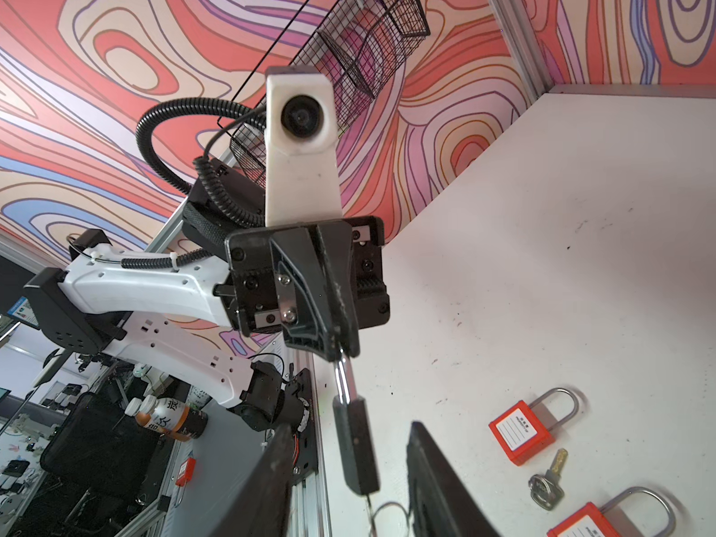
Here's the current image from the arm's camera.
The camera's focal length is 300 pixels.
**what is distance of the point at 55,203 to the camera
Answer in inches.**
23.4 in from the camera.

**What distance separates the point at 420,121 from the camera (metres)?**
Approximately 0.679 m.

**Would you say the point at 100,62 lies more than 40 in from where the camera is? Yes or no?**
no

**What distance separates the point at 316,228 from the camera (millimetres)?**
Roughly 176 mm from the viewpoint.

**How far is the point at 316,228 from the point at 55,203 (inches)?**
The distance is about 29.1 in.

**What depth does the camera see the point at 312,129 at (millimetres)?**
Maybe 156 mm.

